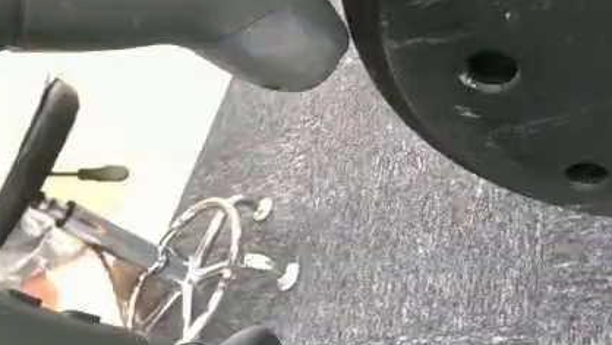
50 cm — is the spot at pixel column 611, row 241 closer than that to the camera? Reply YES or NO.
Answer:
NO.
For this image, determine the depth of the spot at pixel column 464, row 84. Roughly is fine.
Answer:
Around 11 cm.
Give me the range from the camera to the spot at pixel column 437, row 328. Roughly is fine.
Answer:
Around 87 cm.
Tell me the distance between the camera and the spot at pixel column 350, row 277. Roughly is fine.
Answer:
Around 103 cm.
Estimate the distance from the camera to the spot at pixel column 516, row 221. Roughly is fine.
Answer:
Around 87 cm.
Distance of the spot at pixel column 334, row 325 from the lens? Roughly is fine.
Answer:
Around 100 cm.
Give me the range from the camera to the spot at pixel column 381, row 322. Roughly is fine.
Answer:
Around 94 cm.
